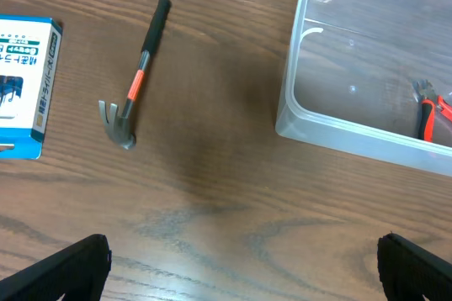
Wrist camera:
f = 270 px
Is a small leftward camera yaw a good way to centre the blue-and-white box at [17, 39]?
Yes
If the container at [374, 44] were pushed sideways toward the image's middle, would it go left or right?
Left
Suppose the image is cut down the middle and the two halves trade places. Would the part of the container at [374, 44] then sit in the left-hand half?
Yes
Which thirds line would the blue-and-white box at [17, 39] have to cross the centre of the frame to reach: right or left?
Right
